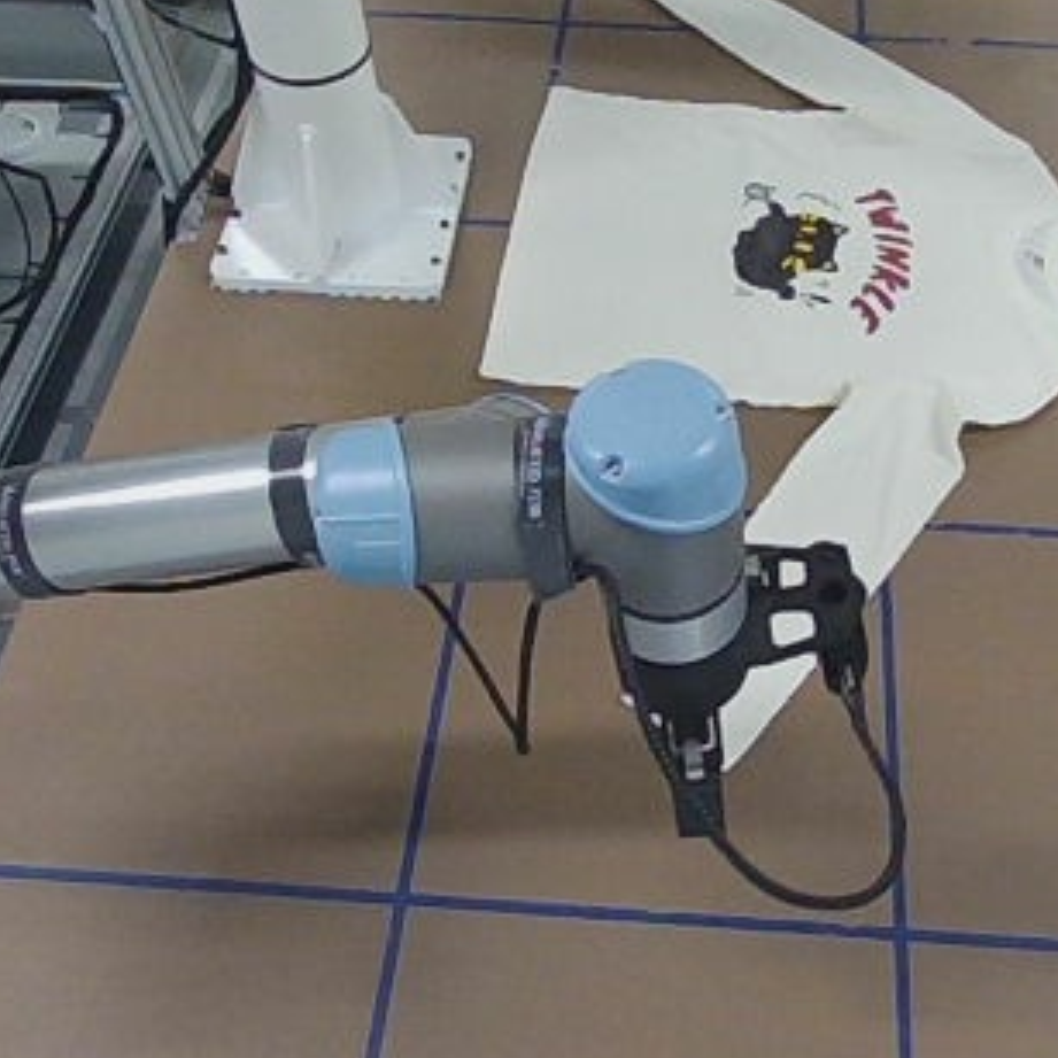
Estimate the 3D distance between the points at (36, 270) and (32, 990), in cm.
182.6
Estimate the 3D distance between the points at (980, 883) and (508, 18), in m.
1.281
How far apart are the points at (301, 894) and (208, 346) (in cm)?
63.3
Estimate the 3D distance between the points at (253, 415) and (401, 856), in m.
0.516
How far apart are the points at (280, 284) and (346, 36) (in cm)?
28.6
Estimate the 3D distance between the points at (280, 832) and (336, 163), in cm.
70.4
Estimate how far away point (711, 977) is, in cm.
98.9
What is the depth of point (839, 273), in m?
1.429
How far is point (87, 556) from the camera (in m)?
0.712
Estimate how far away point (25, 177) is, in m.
2.605
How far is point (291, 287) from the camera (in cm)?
141.0
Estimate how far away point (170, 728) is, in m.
1.110
